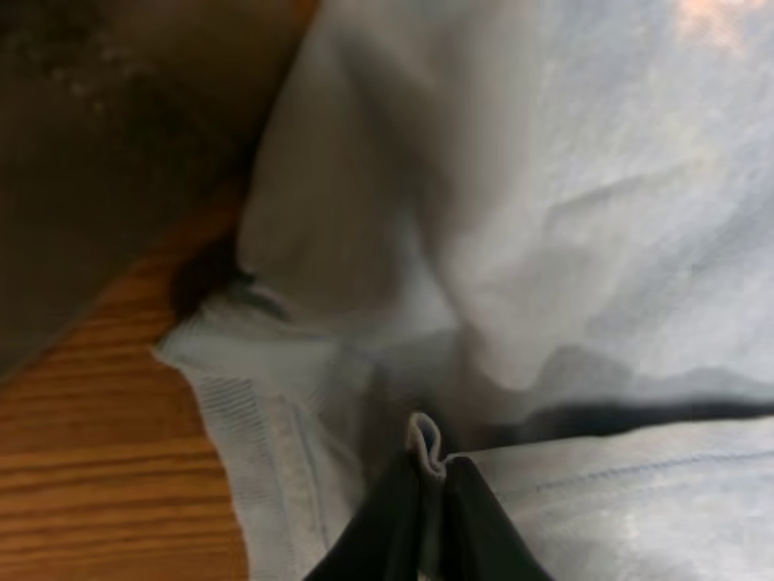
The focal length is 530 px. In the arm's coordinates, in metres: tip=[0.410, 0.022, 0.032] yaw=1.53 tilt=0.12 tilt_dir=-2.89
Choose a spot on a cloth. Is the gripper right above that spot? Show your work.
Cloth: pixel (597, 218)
Where the gripper would land: (437, 375)
Error right in the picture: about 0.035 m
Error up in the picture: about 0.040 m
Picture right, in the arm's axes = (cos(yaw), sin(yaw)) = (cos(1.53), sin(1.53)) = (0.041, 0.999)
Picture up, in the arm's axes = (-sin(yaw), cos(yaw)) = (-0.999, 0.041)
Move = error right * picture right + error up * picture up = 0.035 * (0.041, 0.999) + 0.040 * (-0.999, 0.041) = (-0.039, 0.037) m
Target = tip + move = (0.410, 0.022) + (-0.039, 0.037) = (0.371, 0.059) m
Length of the move = sqrt((-0.039)^2 + 0.037^2) = 0.054 m
Lined up (within 0.02 m)? 0.054 >= 0.02, so no
